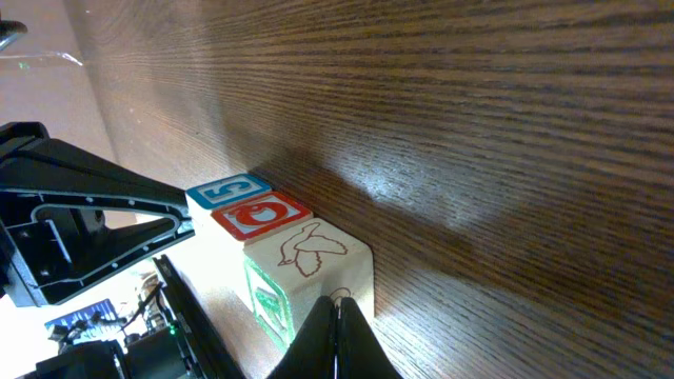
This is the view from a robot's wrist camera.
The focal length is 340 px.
> i need the depth for the point at <283, 233>
Answer in cm.
roughly 11.4 centimetres
> Are the camera and the point at <238, 223> separated by more than 28 centimetres? Yes or no?
no
> Measure the point at <283, 233> to the point at <318, 104>, straight line. Answer in cm.
roughly 4.3 centimetres
> Check whether the distance from the camera to the point at <429, 196> exceeds 5 centimetres. Yes or no?
yes
> What is the distance between the camera and the point at <169, 294>, in cm?
roughly 47.4 centimetres
> distance camera the point at <384, 300>
Answer in cm.
roughly 10.8 centimetres
